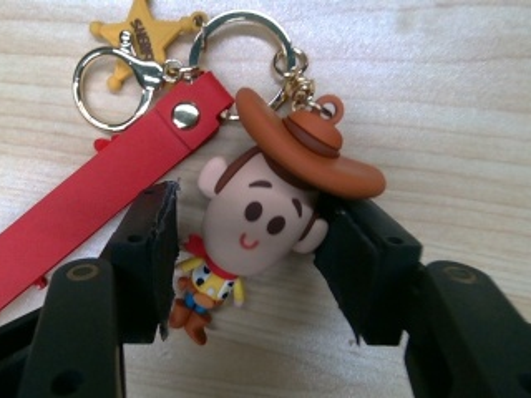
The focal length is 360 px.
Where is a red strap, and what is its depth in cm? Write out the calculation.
Location: (70, 213)
Endpoints: (62, 185), (98, 228)
Span in the image = √((98 − 62)² + (228 − 185)²) = 56 px
Physical span ≈ 1.6 cm
Depth = focal length × physical span / span in the image = 360 × 1.6 / 56 = 10.3 cm
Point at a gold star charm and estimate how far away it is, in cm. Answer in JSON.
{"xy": [153, 32], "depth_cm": 10.0}
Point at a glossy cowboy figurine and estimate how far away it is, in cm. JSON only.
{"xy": [261, 221], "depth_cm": 7.8}
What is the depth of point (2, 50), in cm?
10.7
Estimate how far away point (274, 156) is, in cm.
7.5
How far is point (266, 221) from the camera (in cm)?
7.8
